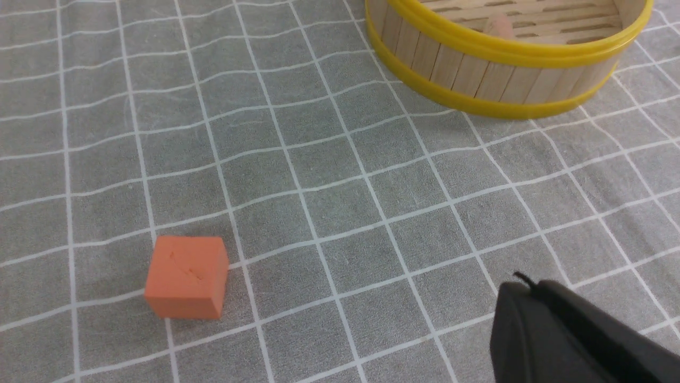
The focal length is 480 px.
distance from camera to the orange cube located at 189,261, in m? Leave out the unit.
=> 0.258
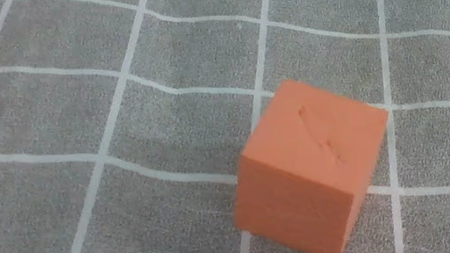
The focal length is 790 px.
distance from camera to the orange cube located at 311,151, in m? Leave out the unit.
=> 0.223
